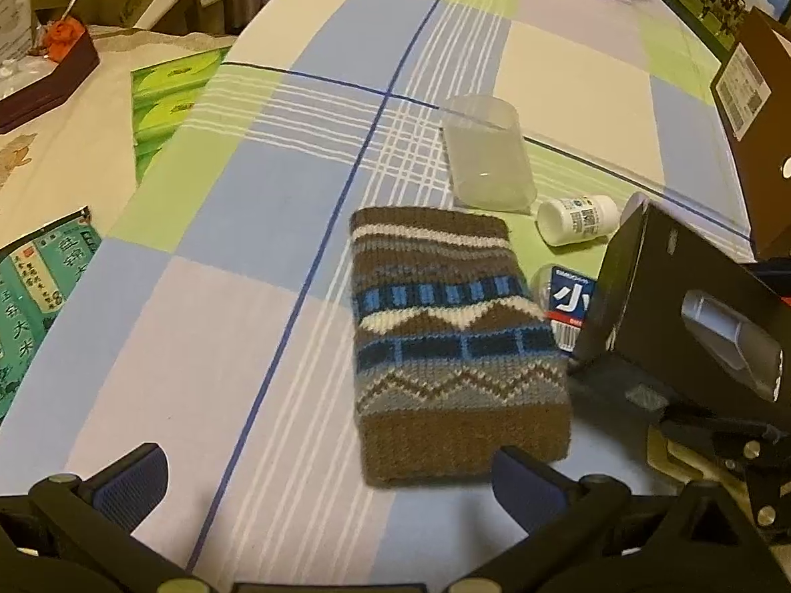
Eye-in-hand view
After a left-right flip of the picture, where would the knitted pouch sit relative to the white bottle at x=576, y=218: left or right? Right
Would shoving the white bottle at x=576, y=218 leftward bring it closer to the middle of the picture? Yes
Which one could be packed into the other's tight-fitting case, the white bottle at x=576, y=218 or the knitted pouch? The white bottle
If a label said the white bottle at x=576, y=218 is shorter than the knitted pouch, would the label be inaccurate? No
